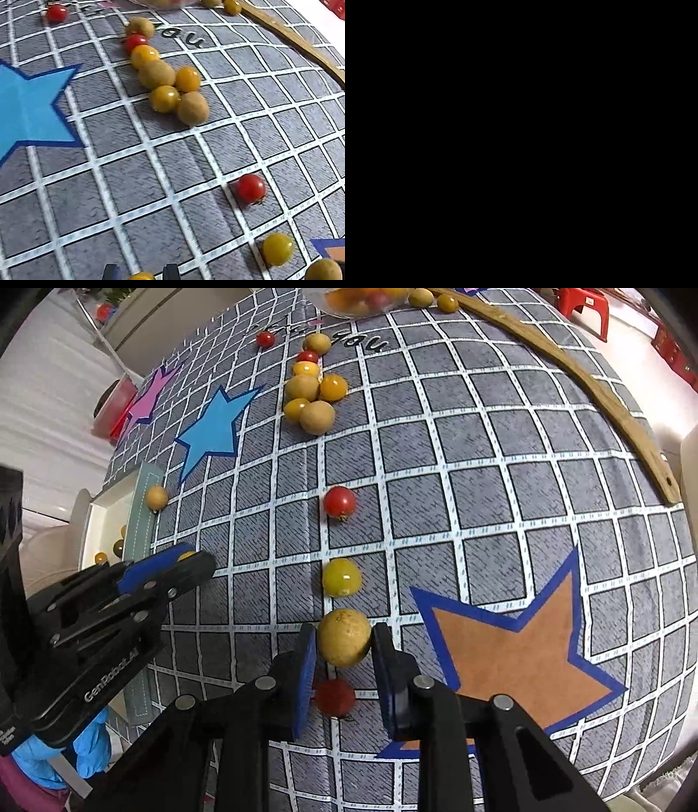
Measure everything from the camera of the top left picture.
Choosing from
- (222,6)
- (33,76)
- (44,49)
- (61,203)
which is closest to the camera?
(61,203)

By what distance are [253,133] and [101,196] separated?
0.128 meters

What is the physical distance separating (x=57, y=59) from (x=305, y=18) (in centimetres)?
36.5

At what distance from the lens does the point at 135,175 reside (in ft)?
0.574

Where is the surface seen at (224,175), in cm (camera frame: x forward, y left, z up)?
(18.8, -3.7, -2.5)

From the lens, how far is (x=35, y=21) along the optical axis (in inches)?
10.04

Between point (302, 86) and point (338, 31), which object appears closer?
point (302, 86)

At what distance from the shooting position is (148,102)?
0.690ft

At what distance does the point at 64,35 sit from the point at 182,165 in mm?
180

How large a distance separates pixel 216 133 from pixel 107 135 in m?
0.082

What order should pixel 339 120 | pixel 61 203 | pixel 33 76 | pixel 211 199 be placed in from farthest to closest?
1. pixel 339 120
2. pixel 33 76
3. pixel 211 199
4. pixel 61 203

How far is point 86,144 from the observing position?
0.181 m

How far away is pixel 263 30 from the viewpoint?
0.314 metres

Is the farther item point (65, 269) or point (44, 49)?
point (44, 49)

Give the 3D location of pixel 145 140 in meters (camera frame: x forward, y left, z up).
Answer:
(0.191, 0.019, 0.000)

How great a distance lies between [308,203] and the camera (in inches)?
7.56

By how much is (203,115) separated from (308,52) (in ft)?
0.701

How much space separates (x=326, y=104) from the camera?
263mm

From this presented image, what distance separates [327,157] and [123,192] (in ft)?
0.616

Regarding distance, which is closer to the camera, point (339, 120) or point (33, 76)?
point (33, 76)

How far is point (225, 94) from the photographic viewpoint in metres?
0.233

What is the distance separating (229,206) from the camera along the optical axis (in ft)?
0.579

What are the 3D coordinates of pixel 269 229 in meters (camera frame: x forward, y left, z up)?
(0.174, -0.070, -0.059)
